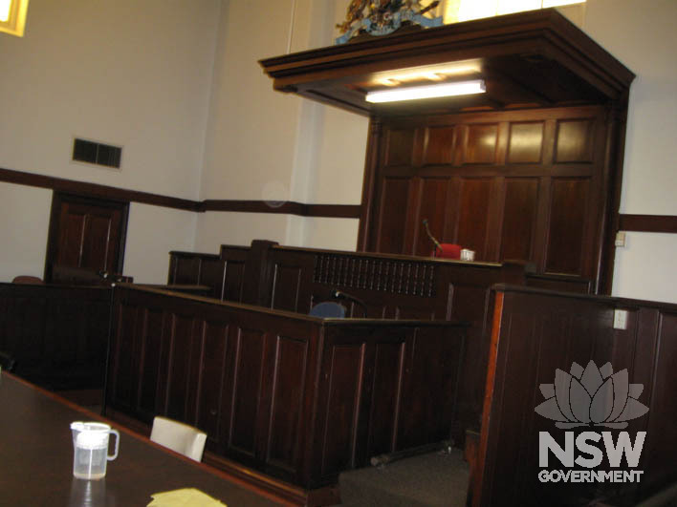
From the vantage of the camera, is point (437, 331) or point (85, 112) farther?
point (85, 112)

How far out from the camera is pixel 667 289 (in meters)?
5.34

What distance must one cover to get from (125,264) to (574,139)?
20.6 feet

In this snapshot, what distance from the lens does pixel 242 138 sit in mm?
9181

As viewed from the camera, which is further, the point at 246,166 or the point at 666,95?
the point at 246,166

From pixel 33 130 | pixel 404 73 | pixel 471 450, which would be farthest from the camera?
pixel 33 130

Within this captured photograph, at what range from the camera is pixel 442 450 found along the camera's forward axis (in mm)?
4320

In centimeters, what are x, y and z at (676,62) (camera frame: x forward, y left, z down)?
(546, -293, -166)

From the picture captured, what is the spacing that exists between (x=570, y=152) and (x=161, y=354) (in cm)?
415

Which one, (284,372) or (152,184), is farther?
(152,184)

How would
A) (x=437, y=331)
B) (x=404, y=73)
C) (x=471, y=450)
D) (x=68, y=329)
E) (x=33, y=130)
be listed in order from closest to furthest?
1. (x=471, y=450)
2. (x=437, y=331)
3. (x=404, y=73)
4. (x=68, y=329)
5. (x=33, y=130)

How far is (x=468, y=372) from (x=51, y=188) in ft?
20.2

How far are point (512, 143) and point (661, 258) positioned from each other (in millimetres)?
1843

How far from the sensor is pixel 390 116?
7.44 metres

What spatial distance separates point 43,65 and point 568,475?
25.0ft

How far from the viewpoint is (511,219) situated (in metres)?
6.37

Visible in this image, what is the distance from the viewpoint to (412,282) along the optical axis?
5.00 meters

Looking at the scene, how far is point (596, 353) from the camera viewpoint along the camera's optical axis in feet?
13.1

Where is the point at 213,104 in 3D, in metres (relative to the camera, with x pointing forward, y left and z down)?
(9.80, 1.94, -2.32)

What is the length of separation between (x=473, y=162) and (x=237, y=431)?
405 centimetres

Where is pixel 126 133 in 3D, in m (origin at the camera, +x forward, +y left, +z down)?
(8.99, 3.02, -1.72)

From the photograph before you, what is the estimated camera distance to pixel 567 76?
5.13 meters

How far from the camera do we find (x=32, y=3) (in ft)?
25.9
